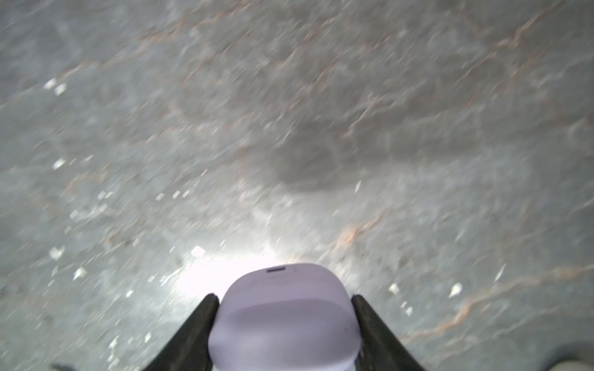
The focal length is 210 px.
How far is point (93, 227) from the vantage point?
171 mm

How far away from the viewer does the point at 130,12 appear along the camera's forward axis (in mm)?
134

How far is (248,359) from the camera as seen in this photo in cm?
7.2

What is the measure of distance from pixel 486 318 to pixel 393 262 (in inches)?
3.57

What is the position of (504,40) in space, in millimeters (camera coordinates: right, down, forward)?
(133, -83, 126)

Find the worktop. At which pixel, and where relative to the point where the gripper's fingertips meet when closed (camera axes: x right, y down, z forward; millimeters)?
(289,128), offset (4, -88, 50)

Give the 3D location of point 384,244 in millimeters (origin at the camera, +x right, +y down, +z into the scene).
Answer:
(77, 42, 160)

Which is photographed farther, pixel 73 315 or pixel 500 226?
pixel 73 315

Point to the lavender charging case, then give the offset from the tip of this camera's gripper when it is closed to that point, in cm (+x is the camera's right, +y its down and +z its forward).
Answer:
[283,321], offset (0.1, -0.7, -2.3)

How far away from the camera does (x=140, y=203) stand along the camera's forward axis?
0.164 m

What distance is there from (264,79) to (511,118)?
0.164 meters

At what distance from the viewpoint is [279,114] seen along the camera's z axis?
14.3cm

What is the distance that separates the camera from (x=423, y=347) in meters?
0.178

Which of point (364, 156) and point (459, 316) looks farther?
point (459, 316)

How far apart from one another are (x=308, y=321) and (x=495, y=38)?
0.183m

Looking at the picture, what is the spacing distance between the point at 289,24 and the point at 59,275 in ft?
0.884

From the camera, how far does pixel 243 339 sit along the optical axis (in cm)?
7.1

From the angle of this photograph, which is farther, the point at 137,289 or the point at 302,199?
the point at 137,289

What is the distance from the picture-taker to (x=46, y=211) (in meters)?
0.171
